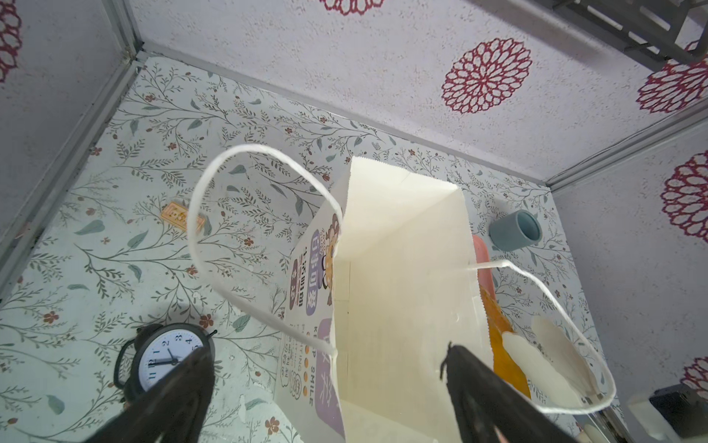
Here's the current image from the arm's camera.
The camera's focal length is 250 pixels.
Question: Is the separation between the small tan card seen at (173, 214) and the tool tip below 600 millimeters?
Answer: yep

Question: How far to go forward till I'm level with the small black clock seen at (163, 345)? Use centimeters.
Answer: The small black clock seen at (163, 345) is 15.5 centimeters ahead.

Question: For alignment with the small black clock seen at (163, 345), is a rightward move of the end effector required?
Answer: nope

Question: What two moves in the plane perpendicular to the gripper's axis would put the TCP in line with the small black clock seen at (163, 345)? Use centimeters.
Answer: The sideways and vertical offset from the gripper's axis to the small black clock seen at (163, 345) is 21.2 centimeters left and 18.7 centimeters down.

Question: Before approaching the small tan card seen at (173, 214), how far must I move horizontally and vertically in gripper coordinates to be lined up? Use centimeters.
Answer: In the gripper's frame, pointing the fingers straight at the small tan card seen at (173, 214) calls for a shift of 24.5 centimeters left and 8.0 centimeters down.

